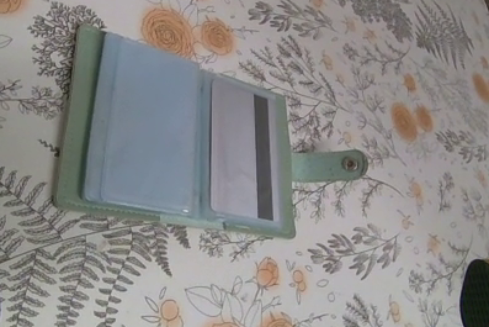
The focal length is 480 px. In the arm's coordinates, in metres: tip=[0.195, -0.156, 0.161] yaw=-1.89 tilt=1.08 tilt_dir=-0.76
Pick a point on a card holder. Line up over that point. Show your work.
Card holder: at (175, 135)
Spot straight below the gripper: (8, 322)
Error right in the image ≈ 0.072 m
Error up in the image ≈ 0.100 m
Image right, in the arm's axes = (cos(yaw), sin(yaw)) = (cos(-1.89), sin(-1.89)) = (-0.314, -0.949)
Image up, in the arm's axes = (-sin(yaw), cos(yaw)) = (0.949, -0.314)
Move = error right × image right + error up × image up = 0.072 × (-0.314, -0.949) + 0.100 × (0.949, -0.314) = (0.072, -0.100) m
Target = tip + move = (0.195, -0.156) + (0.072, -0.100) = (0.267, -0.256) m
Distance to move = √(0.072² + (-0.100)²) = 0.123 m
Lined up before the move (within 0.02 m)? 0.123 ≥ 0.02, so no
